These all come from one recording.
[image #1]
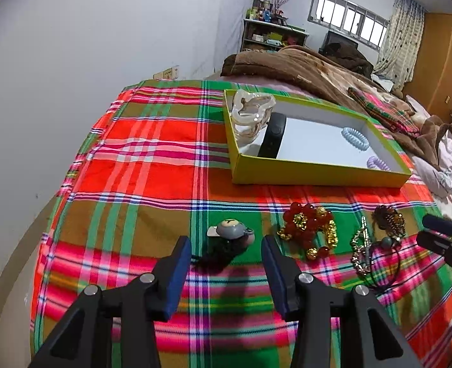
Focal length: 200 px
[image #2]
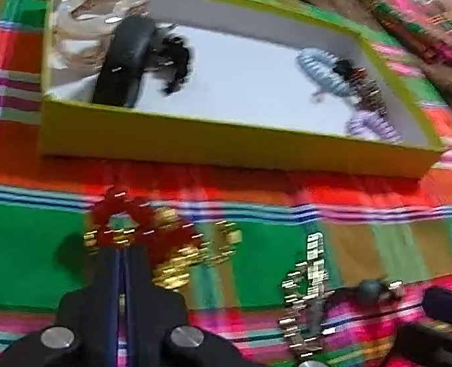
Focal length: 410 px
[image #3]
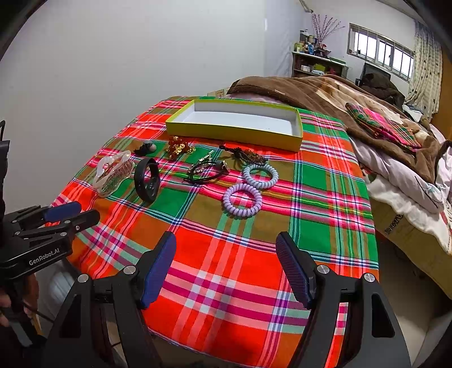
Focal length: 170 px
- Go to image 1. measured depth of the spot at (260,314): 4.3 inches
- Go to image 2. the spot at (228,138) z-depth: 7.6 inches
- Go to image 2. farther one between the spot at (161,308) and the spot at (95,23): The spot at (95,23)
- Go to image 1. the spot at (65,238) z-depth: 4.6 inches
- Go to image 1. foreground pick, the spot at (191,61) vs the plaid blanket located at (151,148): The plaid blanket located at (151,148)
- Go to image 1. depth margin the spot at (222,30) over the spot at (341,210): 46.6 inches
